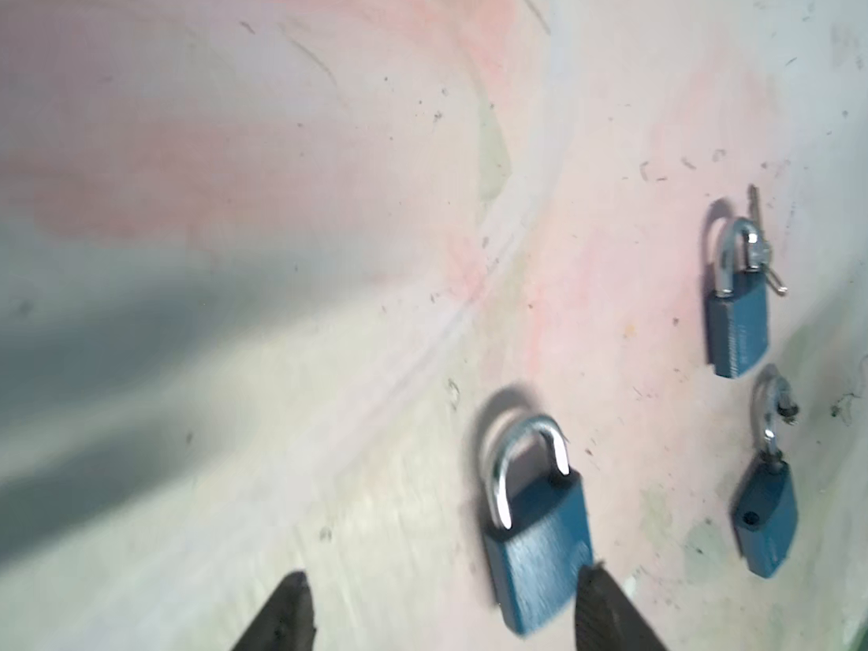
Seen from the wrist camera, should the robot steer its gripper left or right to retreat from the blue lock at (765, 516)?
=> left
Would pushing the blue lock toward the gripper mean moving it rightward in the camera's view?
=> no
